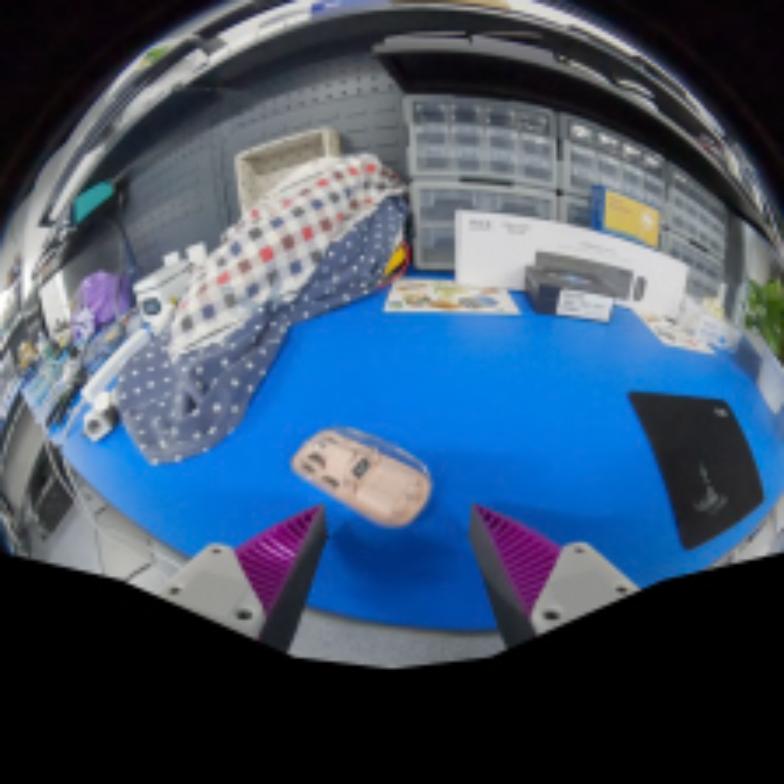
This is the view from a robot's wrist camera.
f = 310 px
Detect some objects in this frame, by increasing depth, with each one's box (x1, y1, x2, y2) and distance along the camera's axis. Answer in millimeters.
- beige computer mouse: [290, 430, 430, 528]; 223 mm
- polka dot cloth: [116, 196, 410, 466]; 289 mm
- checkered cloth: [172, 154, 402, 360]; 374 mm
- small black box: [525, 266, 612, 322]; 411 mm
- white product box: [455, 210, 690, 318]; 474 mm

